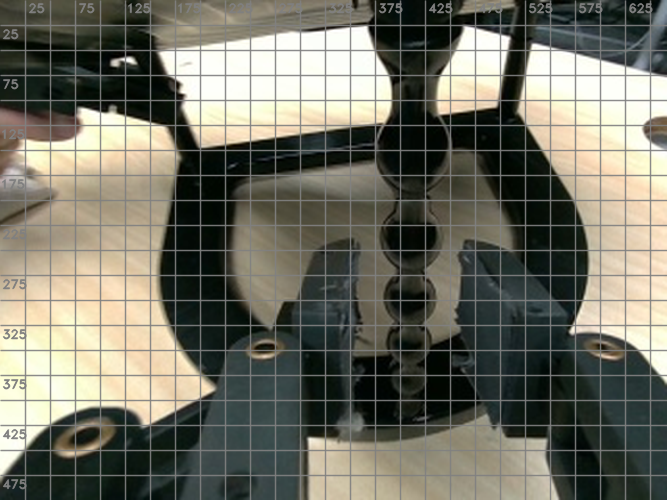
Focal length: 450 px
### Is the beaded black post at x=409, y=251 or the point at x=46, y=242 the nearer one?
The beaded black post at x=409, y=251.

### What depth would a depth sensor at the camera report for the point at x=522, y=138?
330 millimeters.

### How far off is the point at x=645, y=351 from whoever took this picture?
228 millimeters.

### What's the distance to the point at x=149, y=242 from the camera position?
323 millimeters.

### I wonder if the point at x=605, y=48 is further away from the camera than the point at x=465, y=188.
Yes.

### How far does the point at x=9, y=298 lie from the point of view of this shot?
305 millimeters.

